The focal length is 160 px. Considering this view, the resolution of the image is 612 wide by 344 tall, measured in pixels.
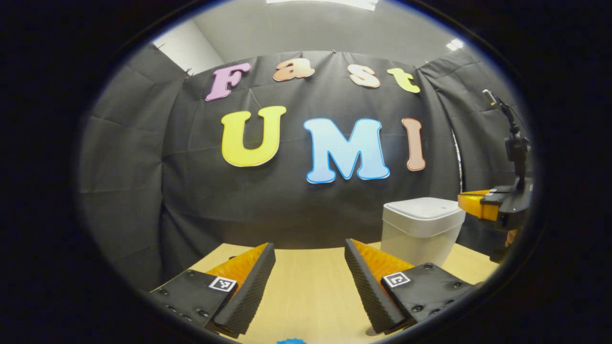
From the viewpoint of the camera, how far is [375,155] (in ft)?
2.21

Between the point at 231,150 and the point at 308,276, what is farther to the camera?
the point at 231,150

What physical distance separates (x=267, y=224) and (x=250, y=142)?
17.54 inches

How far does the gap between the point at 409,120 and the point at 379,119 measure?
218 mm

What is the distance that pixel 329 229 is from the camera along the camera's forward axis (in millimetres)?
678

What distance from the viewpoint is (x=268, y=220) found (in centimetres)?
67.4

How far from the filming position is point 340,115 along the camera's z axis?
2.243 feet

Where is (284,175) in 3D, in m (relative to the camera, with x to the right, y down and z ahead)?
(-0.090, -0.010, 0.674)

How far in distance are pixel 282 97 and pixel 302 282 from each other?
3.060ft

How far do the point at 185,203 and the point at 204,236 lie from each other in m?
0.24

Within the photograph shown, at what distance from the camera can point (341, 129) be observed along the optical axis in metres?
0.68

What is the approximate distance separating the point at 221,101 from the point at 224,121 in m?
0.18

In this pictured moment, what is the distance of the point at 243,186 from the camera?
2.199ft

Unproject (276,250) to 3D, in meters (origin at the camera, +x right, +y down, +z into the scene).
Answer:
(-0.140, 0.413, 0.679)

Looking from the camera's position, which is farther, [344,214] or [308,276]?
[344,214]

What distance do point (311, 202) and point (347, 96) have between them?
649 millimetres

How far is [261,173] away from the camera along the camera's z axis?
0.67 metres

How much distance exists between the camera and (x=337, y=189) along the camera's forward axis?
672 mm

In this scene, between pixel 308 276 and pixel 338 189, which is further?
pixel 338 189

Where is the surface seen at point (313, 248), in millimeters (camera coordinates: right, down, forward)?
(46, 396, 680)

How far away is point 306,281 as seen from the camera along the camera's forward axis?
16.57 inches
